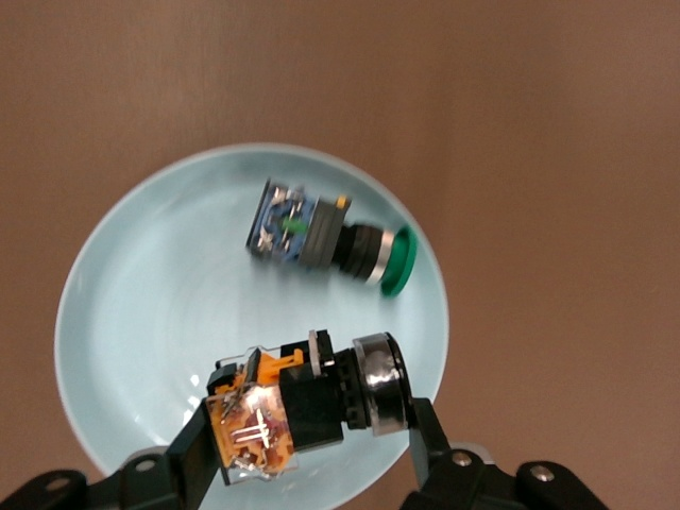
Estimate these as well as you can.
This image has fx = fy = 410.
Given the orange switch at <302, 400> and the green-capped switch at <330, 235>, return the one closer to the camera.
the orange switch

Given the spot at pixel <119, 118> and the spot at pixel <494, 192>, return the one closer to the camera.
the spot at pixel <119, 118>

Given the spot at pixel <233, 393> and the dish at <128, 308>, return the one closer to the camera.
the spot at pixel <233, 393>

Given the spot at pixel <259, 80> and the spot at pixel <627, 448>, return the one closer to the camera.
the spot at pixel <259, 80>

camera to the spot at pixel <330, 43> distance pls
22.2 centimeters

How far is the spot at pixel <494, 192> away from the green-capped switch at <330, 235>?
11.3 centimeters

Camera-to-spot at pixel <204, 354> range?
20.8 centimeters

